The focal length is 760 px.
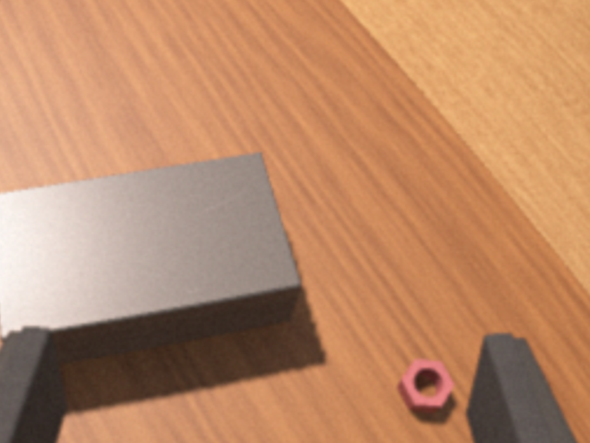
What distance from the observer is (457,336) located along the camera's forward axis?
0.707 feet

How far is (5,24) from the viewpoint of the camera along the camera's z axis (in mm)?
252

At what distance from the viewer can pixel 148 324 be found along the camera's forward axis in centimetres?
18.6

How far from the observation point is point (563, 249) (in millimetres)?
1250

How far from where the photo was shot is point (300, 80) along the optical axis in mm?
255

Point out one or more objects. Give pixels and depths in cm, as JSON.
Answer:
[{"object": "block", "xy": [143, 256], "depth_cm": 18.8}, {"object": "nut", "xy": [434, 376], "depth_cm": 20.5}]

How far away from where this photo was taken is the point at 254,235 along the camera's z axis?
0.20m

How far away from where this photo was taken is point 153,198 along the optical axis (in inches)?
7.75
